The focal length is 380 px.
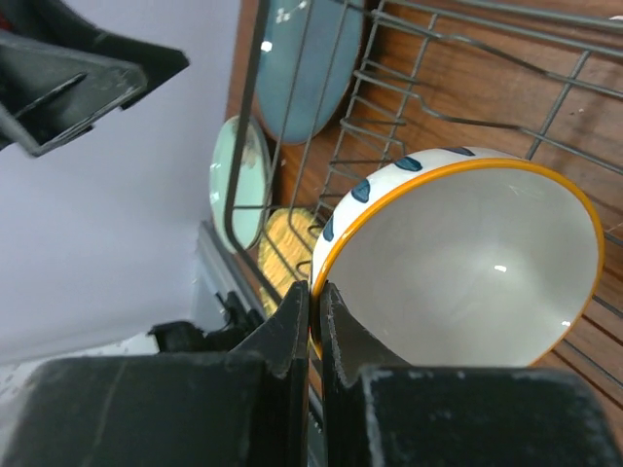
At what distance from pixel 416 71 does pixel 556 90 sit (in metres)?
0.107

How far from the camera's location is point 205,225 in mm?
780

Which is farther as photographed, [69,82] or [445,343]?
[69,82]

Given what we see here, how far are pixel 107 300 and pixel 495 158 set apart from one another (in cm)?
83.0

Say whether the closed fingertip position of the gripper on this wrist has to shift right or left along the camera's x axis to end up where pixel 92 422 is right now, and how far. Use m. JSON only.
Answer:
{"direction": "left", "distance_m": 0.017}

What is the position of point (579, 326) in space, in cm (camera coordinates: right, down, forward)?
(15.2, 5.1, 22.0)

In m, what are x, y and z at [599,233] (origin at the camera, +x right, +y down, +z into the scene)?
(0.102, -0.002, 0.138)

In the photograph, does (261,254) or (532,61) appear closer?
(532,61)

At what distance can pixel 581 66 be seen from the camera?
20.5 centimetres

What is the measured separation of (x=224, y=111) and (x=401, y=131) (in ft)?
1.473

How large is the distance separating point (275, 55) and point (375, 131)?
0.193m

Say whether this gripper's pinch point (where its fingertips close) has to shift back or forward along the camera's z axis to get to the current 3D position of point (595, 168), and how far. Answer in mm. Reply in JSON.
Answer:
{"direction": "forward", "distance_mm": 58}

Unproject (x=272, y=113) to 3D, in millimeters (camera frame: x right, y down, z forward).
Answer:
(-57, -152, 461)

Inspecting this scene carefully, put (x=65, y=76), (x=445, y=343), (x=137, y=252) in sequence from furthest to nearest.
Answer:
(x=137, y=252)
(x=65, y=76)
(x=445, y=343)

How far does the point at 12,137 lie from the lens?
0.229 metres

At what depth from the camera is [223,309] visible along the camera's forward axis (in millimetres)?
699

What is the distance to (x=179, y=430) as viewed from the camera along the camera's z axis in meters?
0.030

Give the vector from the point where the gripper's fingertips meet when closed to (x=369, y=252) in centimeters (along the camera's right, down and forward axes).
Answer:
(2.2, -1.3, 1.0)

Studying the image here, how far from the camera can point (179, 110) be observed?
641 millimetres

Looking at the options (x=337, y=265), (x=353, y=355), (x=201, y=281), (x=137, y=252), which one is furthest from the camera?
(x=201, y=281)

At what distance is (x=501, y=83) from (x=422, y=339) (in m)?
0.178

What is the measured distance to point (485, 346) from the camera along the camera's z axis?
0.562 feet

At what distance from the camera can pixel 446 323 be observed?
0.580 feet

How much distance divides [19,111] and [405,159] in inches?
9.28

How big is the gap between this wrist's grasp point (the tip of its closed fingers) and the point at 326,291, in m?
0.025

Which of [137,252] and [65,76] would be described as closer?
[65,76]

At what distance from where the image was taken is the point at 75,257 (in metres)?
0.692
